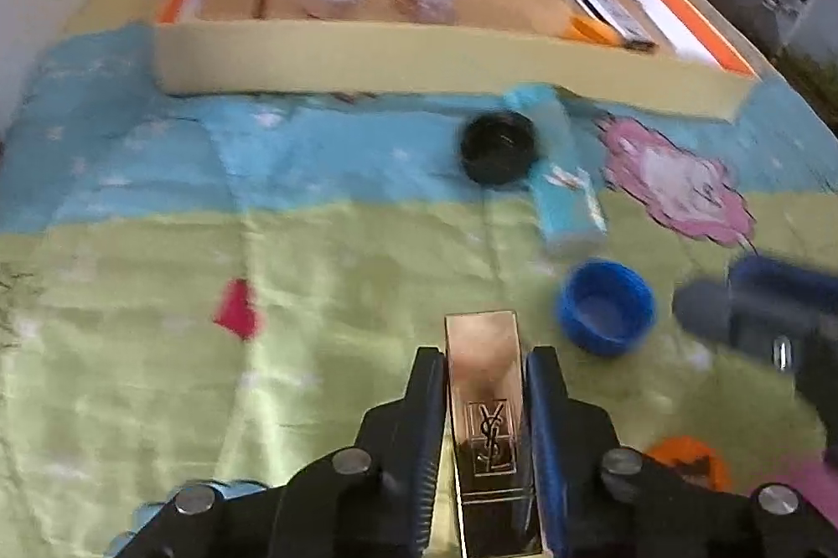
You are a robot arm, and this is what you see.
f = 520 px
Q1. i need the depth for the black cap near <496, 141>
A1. Estimated at 0.189 m.

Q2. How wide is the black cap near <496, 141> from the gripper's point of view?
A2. That'd be about 0.028 m.

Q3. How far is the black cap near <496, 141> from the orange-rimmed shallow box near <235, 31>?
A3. Best guess: 0.106 m.

